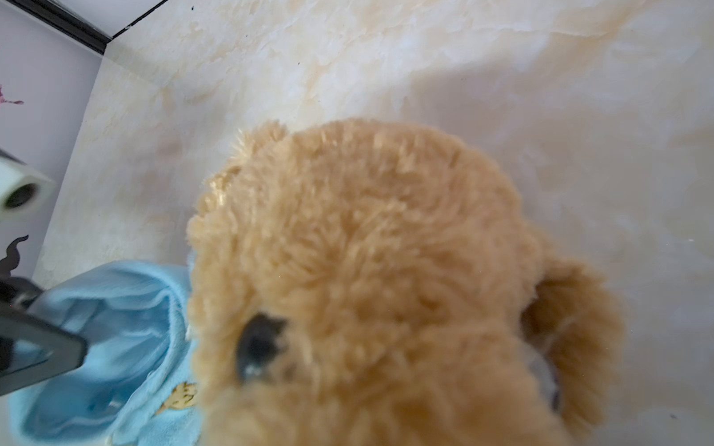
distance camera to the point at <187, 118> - 14.3 in
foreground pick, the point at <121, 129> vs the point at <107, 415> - the point at <107, 415>
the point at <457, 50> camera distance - 7.7 in
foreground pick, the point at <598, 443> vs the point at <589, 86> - the point at <598, 443>
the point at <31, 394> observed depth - 7.7 in
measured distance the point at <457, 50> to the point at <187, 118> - 12.8 in
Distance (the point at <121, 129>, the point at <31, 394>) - 15.6 in
